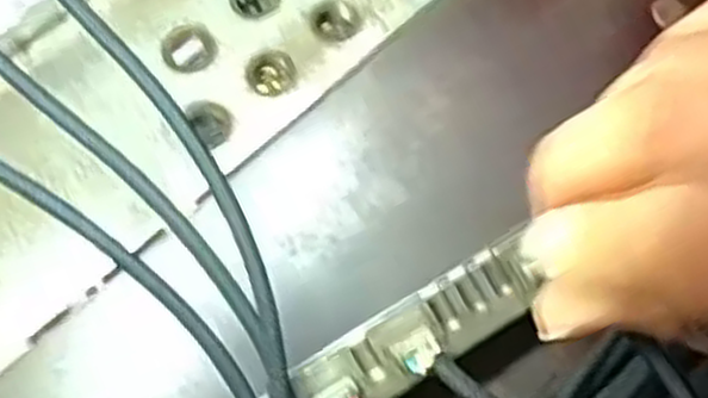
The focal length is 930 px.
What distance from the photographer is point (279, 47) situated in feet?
0.875

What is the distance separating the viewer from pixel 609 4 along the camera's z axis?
268 millimetres

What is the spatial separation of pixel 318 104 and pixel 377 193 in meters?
0.031

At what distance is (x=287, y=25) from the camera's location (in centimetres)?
26.8

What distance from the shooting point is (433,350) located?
0.213m

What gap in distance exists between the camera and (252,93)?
264mm

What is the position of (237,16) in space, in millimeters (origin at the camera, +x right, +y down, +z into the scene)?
(-34, -53, 270)

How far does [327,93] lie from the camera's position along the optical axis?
10.39 inches

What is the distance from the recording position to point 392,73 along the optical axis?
10.38 inches

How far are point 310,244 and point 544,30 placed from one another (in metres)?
0.091

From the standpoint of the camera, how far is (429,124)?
25.8cm

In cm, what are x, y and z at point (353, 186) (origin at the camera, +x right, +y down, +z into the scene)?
(0.0, -0.4, 25.7)

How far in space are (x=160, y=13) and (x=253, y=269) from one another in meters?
0.096

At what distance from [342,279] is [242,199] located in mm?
35

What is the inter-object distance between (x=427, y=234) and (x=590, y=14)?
3.19 inches

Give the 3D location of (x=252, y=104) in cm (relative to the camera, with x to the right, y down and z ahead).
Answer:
(-2.9, -2.7, 26.3)

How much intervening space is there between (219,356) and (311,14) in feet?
0.342

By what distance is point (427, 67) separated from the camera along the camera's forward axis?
10.39 inches
